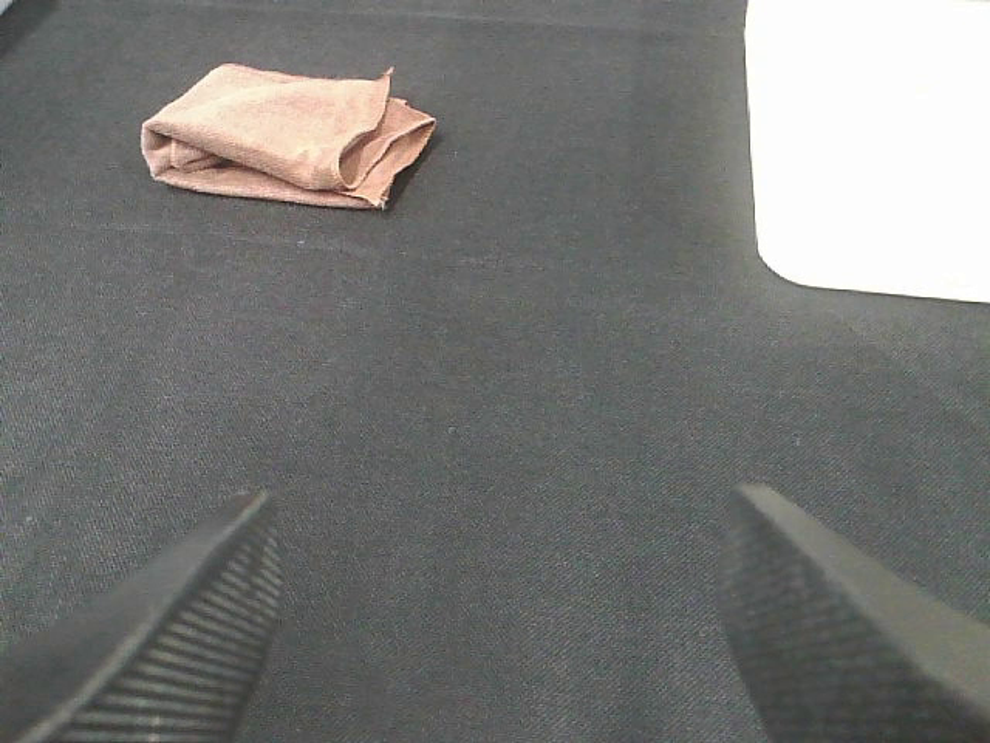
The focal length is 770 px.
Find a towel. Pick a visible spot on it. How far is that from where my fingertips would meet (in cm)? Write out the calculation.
Where the fingertips would meet: pixel (496, 546), depth ≈ 12.0 cm
Towel: pixel (252, 132), depth ≈ 52.2 cm
Forward = object depth − fingertip depth = 52.2 − 12.0 = 40.2 cm
Right of the fingertips ≈ -16.3 cm
Down from the fingertips ≈ -17.4 cm
Distance = √(forward² + right² + down²) = √(40.2² + (-16.3)² + (-17.4)²) = 46.7 cm
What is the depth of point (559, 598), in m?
0.358
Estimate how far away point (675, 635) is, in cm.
34.6
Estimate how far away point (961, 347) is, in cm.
44.2
